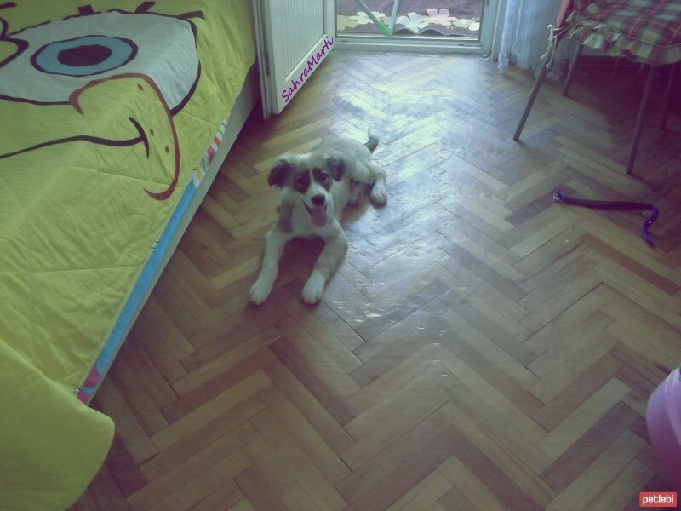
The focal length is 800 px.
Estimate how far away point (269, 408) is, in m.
1.89
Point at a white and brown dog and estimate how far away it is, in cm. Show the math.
Location: (318, 207)
Edge pixels: (259, 304), (369, 130)
Span in pixels = sqrt((369 - 259)**2 + (304 - 130)**2) = 206 px
True span ~ 55.8 cm
Distance = focal length * true span / span in pixels = 800 * 55.8 / 206 = 216.7 cm
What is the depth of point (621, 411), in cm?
186.4
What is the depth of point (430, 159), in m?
2.55
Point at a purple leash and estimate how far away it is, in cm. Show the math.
Location: (615, 207)
Edge pixels: (553, 192), (656, 219)
Span in pixels = sqrt((656 - 553)**2 + (219 - 192)**2) = 106 px
True span ~ 31.1 cm
Distance = focal length * true span / span in pixels = 800 * 31.1 / 106 = 234.7 cm
